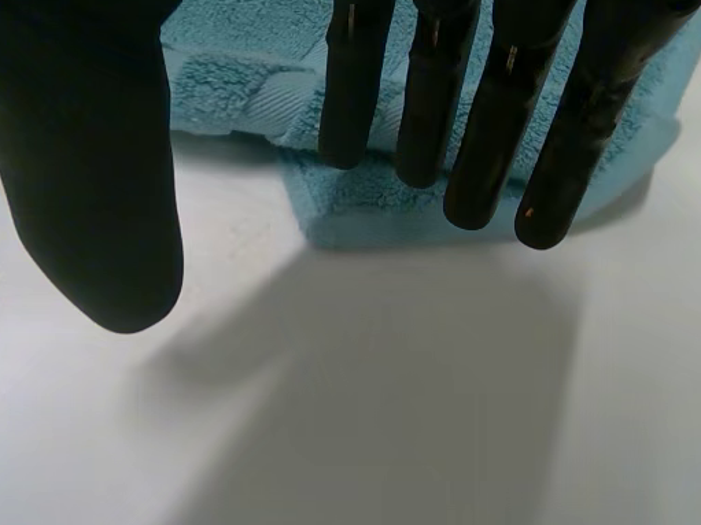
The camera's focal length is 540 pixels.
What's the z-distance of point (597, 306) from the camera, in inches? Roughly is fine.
Looks like 7 in.
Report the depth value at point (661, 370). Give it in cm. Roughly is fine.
Around 17 cm.
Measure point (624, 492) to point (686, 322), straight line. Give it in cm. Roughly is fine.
roughly 8 cm
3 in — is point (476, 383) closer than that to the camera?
No.
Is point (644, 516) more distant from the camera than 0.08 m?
Yes.
